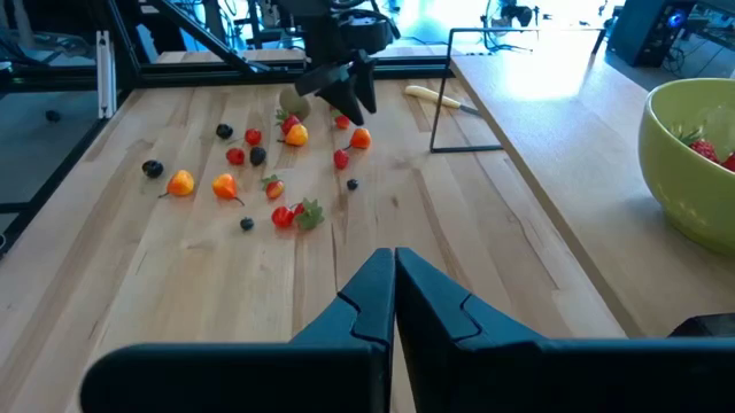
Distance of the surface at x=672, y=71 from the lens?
114.5in
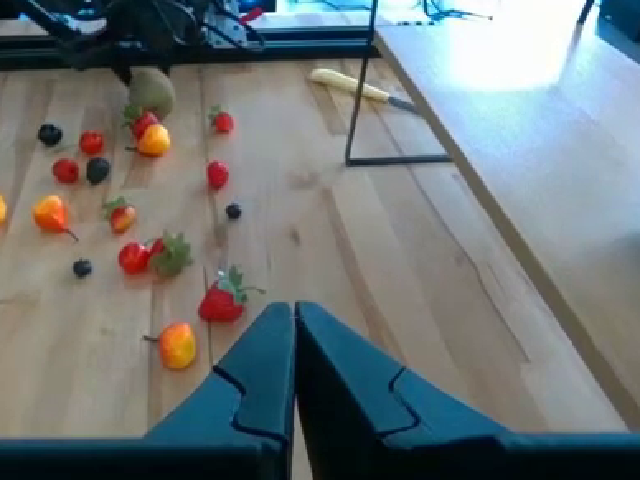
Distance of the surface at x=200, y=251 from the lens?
18.0in
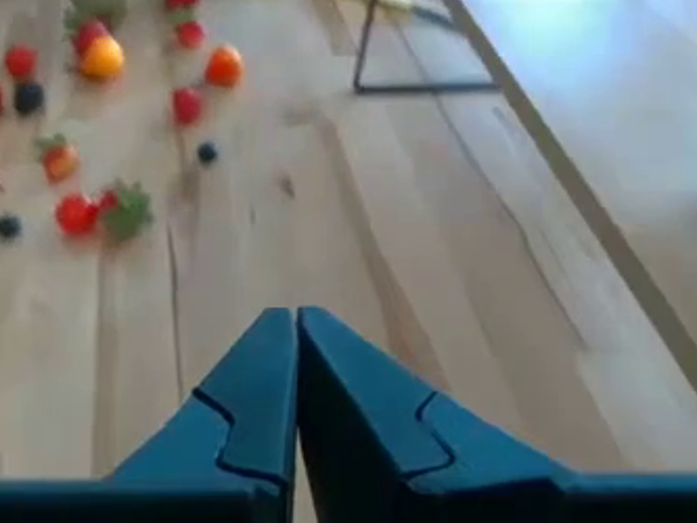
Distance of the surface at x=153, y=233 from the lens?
16.4in
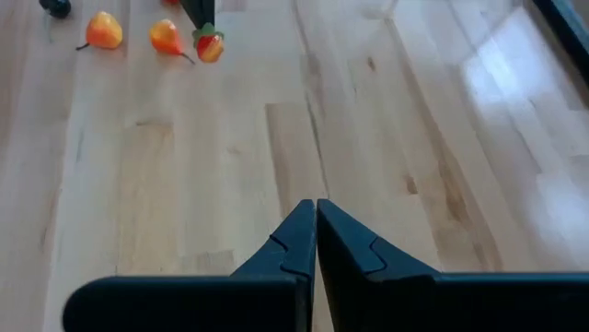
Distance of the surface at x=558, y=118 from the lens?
13.4in
